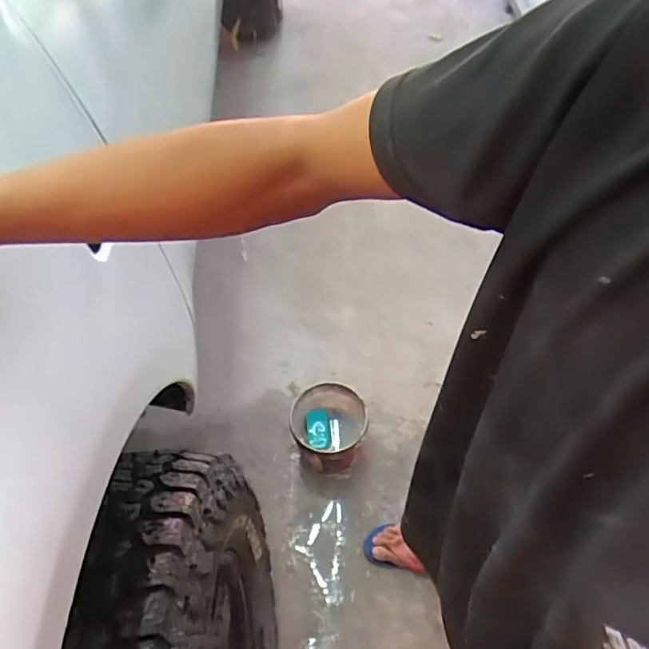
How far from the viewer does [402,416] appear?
1.661 m

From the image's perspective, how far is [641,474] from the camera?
0.717 feet

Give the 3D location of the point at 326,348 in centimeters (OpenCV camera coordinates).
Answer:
(0.6, 7.8, 180.4)

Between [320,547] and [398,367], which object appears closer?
[320,547]

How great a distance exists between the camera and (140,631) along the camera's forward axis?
0.629 metres

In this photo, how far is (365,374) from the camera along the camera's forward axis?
6.213ft

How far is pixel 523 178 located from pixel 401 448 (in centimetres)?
141.0

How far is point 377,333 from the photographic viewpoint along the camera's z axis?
184.0 centimetres

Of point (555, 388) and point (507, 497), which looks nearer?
point (555, 388)

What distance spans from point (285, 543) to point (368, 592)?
24.6 centimetres

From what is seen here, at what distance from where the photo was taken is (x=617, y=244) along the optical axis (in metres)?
0.227

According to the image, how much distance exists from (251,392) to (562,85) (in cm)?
151.0

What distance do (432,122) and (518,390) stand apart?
14.7cm

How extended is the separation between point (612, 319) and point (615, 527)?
0.087 m

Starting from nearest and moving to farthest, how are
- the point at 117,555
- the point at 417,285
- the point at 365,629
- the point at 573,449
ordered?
the point at 573,449 < the point at 117,555 < the point at 365,629 < the point at 417,285

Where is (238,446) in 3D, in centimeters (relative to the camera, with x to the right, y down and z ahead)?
(-24.2, 34.3, 158.1)

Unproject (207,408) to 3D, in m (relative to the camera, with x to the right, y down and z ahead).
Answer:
(-0.332, 0.239, 1.596)

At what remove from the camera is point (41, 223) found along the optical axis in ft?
1.171

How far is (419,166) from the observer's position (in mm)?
298

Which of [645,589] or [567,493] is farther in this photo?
[567,493]

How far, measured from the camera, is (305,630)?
4.517 ft

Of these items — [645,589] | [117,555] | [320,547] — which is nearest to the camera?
[645,589]

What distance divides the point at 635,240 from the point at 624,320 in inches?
1.26
